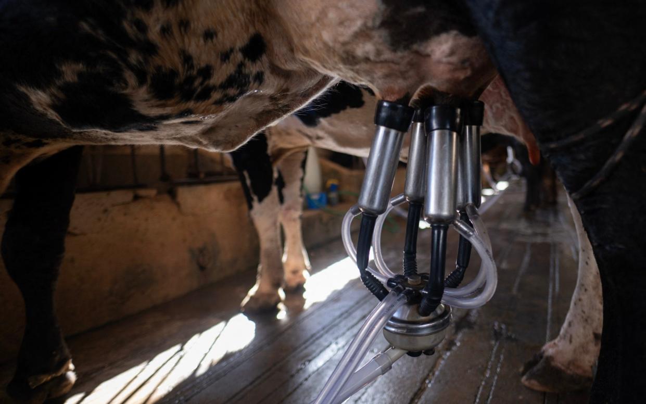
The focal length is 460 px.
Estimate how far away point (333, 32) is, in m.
0.613
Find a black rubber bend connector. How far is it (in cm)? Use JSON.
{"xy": [435, 270], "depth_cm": 61.9}
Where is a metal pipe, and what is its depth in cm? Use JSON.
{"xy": [384, 155], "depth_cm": 63.5}
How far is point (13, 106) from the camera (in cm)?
75.6
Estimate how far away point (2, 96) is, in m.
0.736
